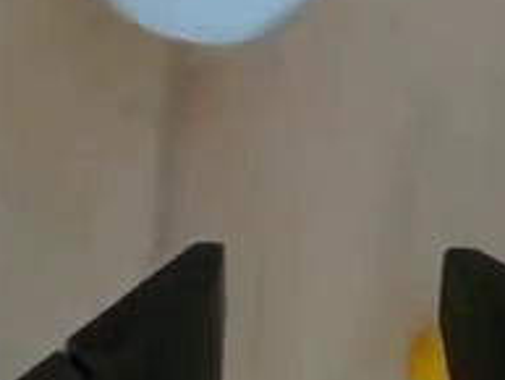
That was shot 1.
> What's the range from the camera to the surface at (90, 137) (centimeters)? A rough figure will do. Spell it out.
twenty-two centimetres
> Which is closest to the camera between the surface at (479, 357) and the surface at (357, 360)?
the surface at (479, 357)
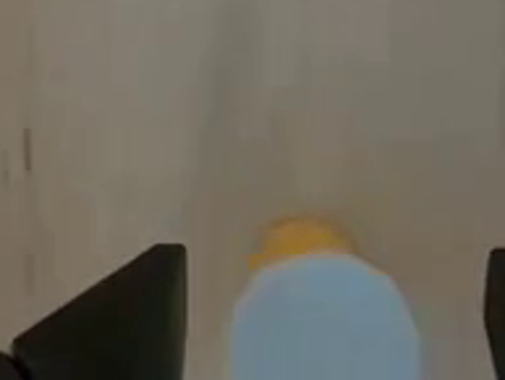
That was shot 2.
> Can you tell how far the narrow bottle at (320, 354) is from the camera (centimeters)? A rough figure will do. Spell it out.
twelve centimetres
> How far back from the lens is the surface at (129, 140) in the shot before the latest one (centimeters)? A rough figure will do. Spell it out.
twenty-two centimetres
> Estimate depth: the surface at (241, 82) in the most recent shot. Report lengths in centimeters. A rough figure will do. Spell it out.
eighteen centimetres
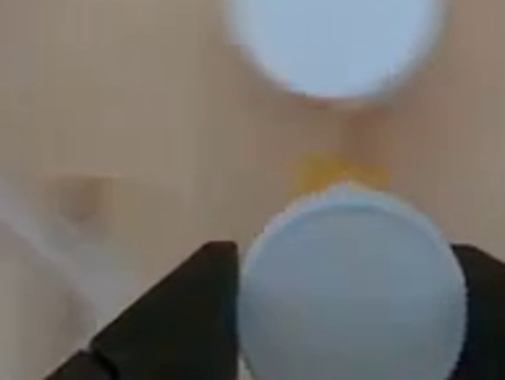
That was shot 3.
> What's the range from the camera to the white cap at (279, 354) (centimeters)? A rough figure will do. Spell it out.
ten centimetres
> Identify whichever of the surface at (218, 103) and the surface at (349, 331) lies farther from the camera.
the surface at (218, 103)
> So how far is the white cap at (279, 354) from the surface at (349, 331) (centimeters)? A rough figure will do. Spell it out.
one centimetre
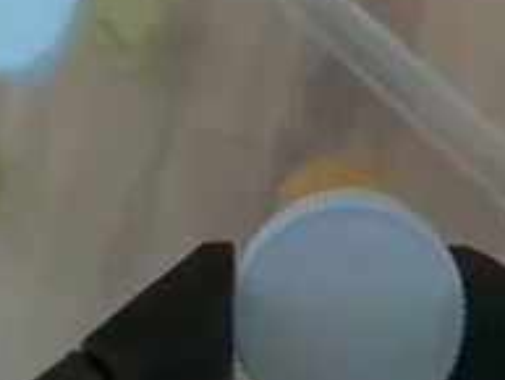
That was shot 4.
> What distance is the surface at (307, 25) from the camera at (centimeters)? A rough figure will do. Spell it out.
nineteen centimetres
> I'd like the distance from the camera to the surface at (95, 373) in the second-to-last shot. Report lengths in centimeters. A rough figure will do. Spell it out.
seven centimetres
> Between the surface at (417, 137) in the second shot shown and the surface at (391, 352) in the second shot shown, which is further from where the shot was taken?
the surface at (417, 137) in the second shot shown
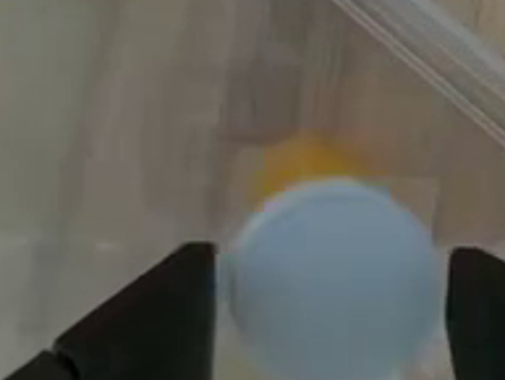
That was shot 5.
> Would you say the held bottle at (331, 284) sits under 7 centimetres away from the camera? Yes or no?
no
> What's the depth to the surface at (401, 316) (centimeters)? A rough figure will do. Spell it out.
ten centimetres
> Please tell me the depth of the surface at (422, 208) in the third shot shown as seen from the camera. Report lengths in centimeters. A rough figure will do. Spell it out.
twenty-five centimetres
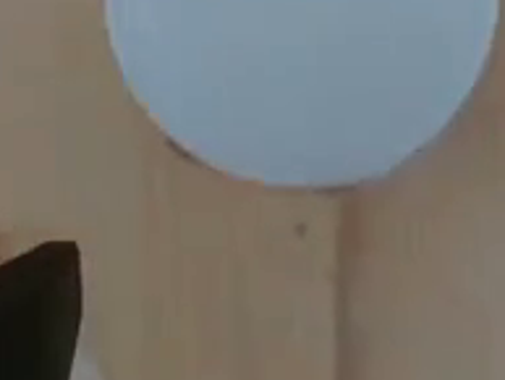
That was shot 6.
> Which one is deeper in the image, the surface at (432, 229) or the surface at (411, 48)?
the surface at (432, 229)
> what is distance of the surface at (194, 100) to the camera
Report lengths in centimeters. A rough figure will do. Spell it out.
ten centimetres
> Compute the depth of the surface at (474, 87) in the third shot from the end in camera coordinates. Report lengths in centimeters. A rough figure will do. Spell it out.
eighteen centimetres
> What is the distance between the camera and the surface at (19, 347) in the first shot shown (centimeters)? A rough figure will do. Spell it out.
twenty-three centimetres
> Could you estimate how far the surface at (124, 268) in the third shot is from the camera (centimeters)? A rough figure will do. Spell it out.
twenty-six centimetres
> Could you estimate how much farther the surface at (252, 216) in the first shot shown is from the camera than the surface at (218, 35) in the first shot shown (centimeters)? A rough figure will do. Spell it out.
eight centimetres
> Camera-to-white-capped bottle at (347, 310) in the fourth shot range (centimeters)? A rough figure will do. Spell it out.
ten centimetres
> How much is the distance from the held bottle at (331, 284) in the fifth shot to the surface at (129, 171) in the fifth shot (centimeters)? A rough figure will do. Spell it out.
eight centimetres
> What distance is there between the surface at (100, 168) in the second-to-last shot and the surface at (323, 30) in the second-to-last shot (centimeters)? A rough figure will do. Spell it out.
five centimetres
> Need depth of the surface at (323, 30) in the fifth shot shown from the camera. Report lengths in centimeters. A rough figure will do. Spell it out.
seventeen centimetres
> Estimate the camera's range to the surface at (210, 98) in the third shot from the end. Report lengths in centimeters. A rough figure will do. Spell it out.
nineteen centimetres
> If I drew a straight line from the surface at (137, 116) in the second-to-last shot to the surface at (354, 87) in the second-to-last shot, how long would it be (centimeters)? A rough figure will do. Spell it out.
four centimetres
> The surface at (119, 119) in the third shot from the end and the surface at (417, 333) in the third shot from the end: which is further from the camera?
the surface at (119, 119) in the third shot from the end
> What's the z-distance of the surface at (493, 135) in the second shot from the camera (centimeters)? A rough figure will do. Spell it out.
eighteen centimetres
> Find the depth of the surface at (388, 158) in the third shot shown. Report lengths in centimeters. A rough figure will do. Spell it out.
twenty-five centimetres
